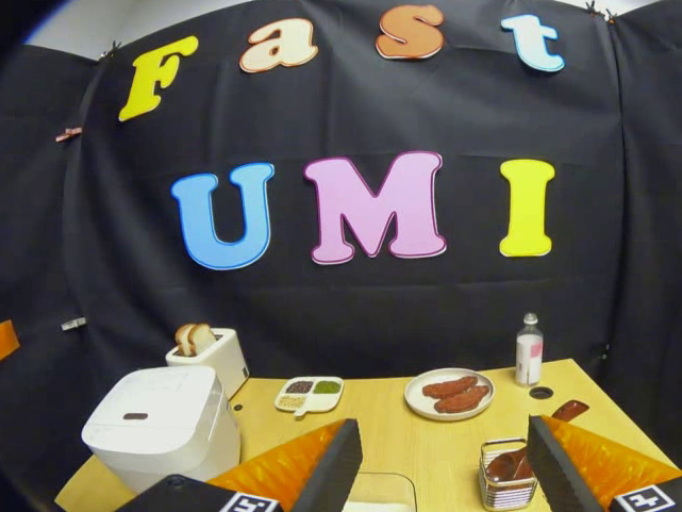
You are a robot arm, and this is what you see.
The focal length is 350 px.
Q1. What is the depth value of the spot at (484, 328), in millimeters? Reply in plain English.
A1. 913 mm from the camera.

Q2. What is the depth value of the spot at (348, 165), in millimeters? Reply in plain English.
A2. 891 mm from the camera.

Q3. What is the depth value of the spot at (486, 269), in millimeters? Reply in plain English.
A3. 896 mm from the camera.

